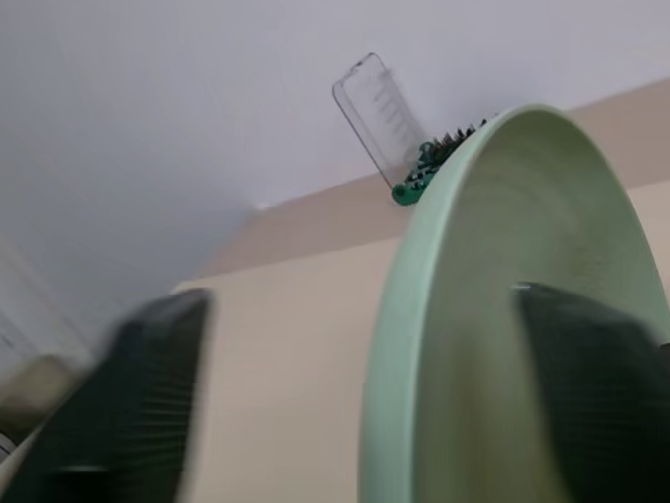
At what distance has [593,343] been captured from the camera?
81mm

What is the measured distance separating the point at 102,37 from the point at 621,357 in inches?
36.63

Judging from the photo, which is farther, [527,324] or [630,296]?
[630,296]

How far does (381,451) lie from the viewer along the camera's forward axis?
0.08m

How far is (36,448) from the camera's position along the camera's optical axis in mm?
64

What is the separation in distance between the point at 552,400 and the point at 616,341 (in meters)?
0.01

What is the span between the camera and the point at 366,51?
28.28 inches

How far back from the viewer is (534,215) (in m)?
0.16

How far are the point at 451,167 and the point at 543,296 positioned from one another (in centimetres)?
3.0

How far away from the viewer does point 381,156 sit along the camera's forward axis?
27.20 inches

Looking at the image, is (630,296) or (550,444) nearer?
(550,444)

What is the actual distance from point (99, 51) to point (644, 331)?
3.075 ft

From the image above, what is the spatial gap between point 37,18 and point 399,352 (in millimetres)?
991

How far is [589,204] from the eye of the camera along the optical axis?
185 millimetres

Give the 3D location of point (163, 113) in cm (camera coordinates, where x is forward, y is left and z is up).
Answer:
(88.3, 28.0, 22.5)

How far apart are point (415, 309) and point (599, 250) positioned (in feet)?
0.43

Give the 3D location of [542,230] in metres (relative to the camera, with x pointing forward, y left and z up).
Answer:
(0.163, -0.061, 0.006)

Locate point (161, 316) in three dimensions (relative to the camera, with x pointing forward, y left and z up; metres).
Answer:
(0.085, 0.027, -0.010)

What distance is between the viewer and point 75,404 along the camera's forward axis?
0.07 metres

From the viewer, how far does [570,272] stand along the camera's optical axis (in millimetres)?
175
